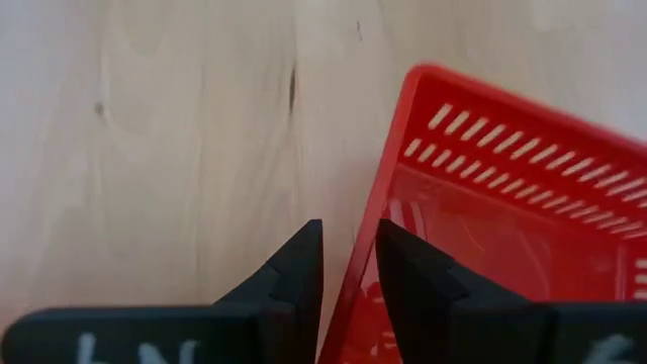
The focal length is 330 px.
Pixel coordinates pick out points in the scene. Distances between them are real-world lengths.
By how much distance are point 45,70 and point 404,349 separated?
19.5 centimetres

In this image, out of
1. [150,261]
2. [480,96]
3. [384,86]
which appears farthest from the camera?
[384,86]

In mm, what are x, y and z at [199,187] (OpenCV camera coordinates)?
(-56, 2, 150)

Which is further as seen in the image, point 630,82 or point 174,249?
point 630,82

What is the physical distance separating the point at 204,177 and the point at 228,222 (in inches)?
0.96

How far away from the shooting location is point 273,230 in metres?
0.149

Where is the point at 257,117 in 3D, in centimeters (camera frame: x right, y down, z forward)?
(-3.3, -3.2, 16.3)

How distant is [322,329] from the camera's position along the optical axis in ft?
0.461

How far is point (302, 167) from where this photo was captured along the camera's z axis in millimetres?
159

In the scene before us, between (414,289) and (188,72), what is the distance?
0.150 meters

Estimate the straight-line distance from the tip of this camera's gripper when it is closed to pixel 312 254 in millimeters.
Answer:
34

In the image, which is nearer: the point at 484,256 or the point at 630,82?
the point at 484,256

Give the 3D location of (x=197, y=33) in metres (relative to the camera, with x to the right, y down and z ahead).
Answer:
(-0.066, -0.079, 0.172)

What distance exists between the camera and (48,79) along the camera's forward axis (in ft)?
0.505

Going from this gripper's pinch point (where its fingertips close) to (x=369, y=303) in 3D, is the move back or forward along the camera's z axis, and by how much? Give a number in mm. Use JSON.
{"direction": "forward", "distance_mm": 36}

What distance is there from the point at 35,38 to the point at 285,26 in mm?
123

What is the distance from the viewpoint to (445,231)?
0.155 meters

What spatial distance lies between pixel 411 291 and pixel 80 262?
13.7cm

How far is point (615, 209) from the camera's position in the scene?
0.477 ft

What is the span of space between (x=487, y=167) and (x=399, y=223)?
0.151 feet

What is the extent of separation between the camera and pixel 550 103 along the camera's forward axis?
0.605 ft

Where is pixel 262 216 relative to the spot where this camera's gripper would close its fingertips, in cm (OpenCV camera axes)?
(-3.8, -0.3, 4.1)

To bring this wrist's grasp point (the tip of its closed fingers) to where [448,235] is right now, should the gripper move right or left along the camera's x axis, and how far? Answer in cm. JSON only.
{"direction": "right", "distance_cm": 4.9}

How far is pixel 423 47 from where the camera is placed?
185mm

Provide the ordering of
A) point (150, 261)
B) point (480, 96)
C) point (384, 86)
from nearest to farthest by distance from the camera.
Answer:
point (480, 96) < point (150, 261) < point (384, 86)

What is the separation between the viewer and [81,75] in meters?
0.157
